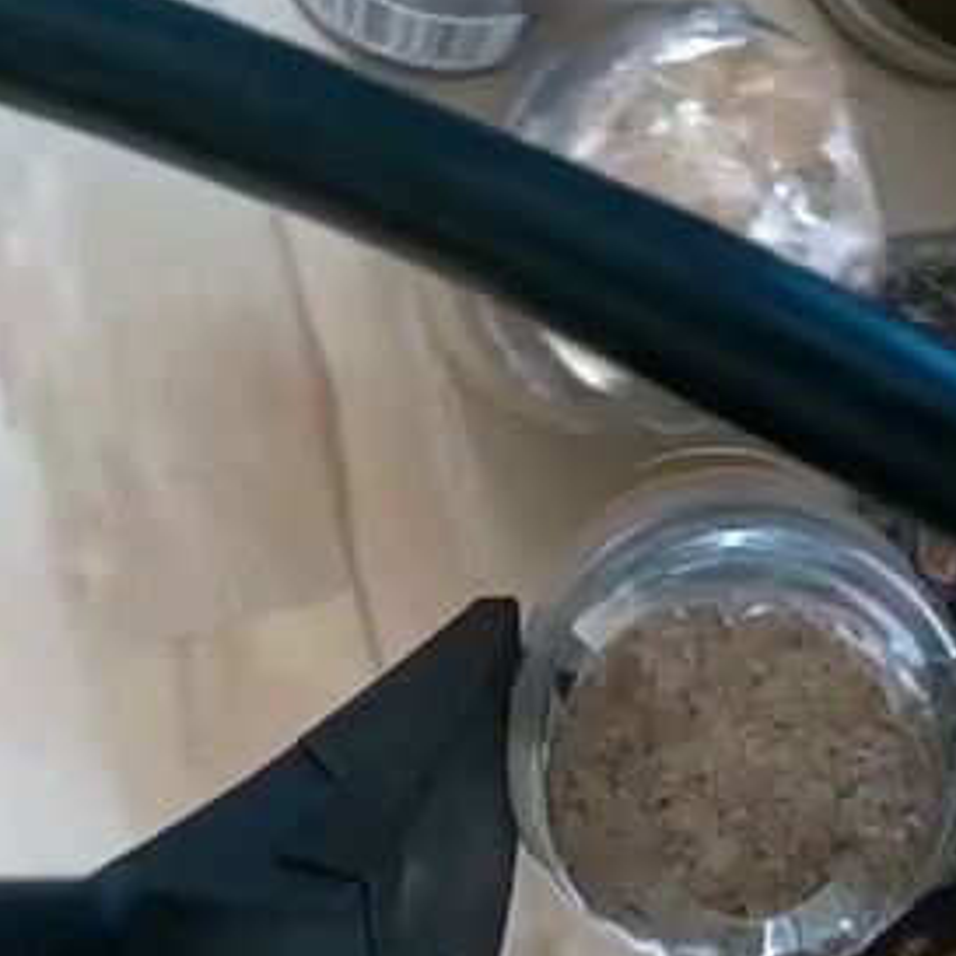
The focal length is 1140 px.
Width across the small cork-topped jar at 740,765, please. 37 millimeters
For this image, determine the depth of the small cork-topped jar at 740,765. 85 millimeters
